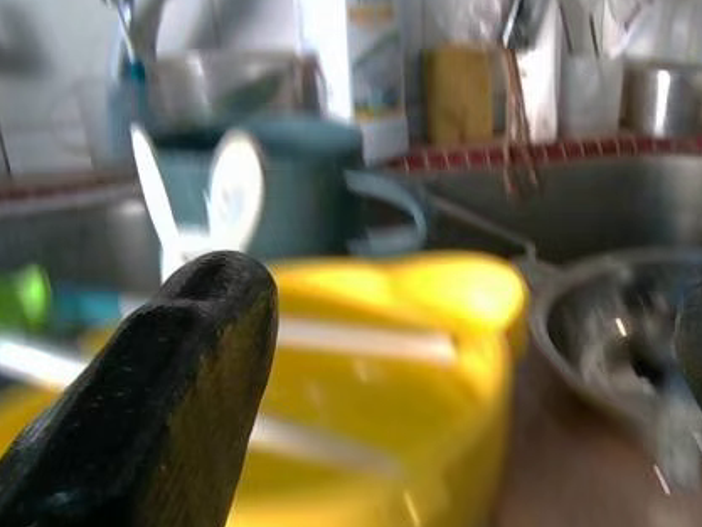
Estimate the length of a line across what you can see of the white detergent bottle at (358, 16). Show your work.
Physical span ≈ 9.0 cm
Endpoints: (296, 19), (402, 15)
Apparent span = √((402 − 296)² + (19 − 15)²) = 106 px
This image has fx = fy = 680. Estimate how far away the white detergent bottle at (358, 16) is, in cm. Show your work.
Depth = focal length × physical span ÷ apparent span = 680 × 9.0 ÷ 106 = 57.7 cm
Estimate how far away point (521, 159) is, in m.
0.646
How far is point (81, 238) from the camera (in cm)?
54.6
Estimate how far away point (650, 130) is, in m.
0.694
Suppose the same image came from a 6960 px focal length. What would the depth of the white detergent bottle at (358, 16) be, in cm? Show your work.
Depth = focal length × physical span ÷ apparent span = 6960 × 9.0 ÷ 106 = 590.9 cm
